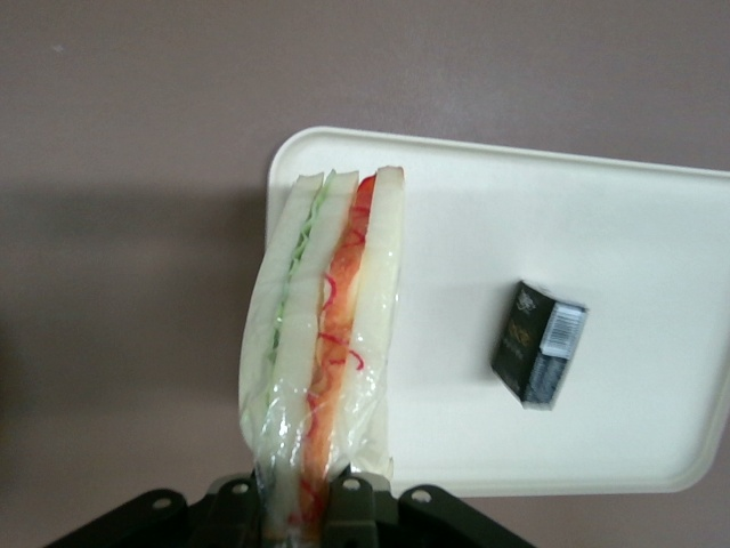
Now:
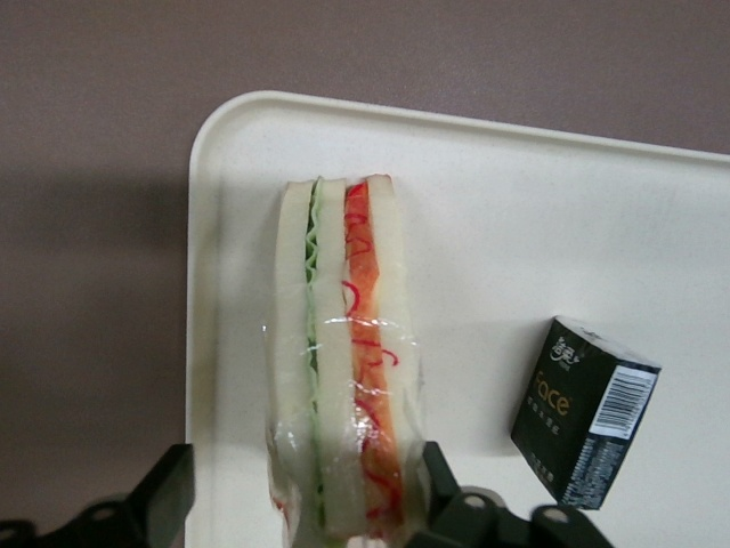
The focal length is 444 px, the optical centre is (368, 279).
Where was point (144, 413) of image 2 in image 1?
[229, 355]
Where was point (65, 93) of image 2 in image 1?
[181, 130]
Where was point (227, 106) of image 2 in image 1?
[292, 138]
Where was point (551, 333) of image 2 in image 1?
[519, 292]
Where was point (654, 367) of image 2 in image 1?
[583, 307]
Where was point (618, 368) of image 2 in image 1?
[559, 308]
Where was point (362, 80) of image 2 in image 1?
[382, 116]
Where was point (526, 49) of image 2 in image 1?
[495, 91]
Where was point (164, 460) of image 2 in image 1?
on the gripper
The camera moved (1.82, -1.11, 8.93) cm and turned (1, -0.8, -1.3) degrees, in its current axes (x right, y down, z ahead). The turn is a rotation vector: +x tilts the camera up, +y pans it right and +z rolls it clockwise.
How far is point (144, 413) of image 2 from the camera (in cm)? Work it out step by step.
Same point in image 1: (229, 355)
Lens distortion: small
Corrected for the turn = (229, 355) rotated by (-1, 0.8, 1.3) degrees = (234, 360)
Shift in x = 234 − 144 = 90 px
Pixels from centre = 234 − 368 = -134 px
Depth = (focal length × move right − pixels from centre × move ahead) / shift = (444 × 1.82 − (-134) × 8.93) / 90 = (808.08 − (-1196.62)) / 90 = 2004.7 / 90 = 22.3 cm
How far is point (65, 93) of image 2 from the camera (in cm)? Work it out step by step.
Same point in image 1: (181, 130)
Lens distortion: small
Corrected for the turn = (181, 130) rotated by (-1, 0.8, 1.3) degrees = (193, 135)
Shift in x = 193 − 65 = 128 px
Pixels from centre = 193 − 368 = -175 px
Depth = (focal length × move right − pixels from centre × move ahead) / shift = (444 × 1.82 − (-175) × 8.93) / 128 = (808.08 − (-1562.75)) / 128 = 2370.83 / 128 = 18.5 cm
